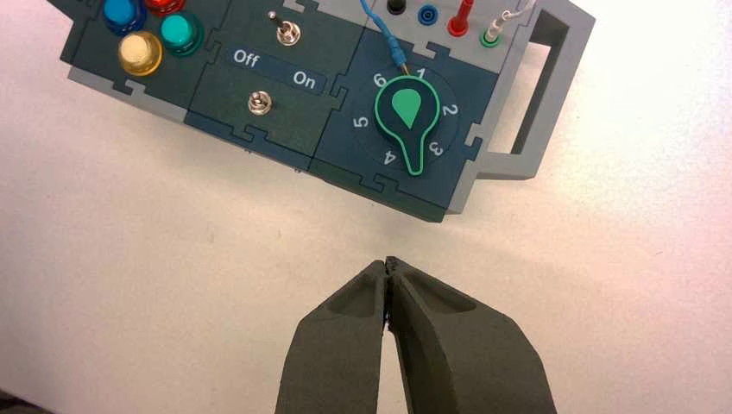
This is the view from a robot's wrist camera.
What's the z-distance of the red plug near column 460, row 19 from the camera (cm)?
The depth is 23.8 cm.
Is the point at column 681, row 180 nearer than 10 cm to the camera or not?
No.
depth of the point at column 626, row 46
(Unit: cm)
Roughly 32.6 cm.
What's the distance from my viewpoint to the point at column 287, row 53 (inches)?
Its depth is about 10.1 in.
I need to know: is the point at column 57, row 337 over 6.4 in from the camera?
Yes.
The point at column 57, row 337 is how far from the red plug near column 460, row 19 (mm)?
roughly 460 mm
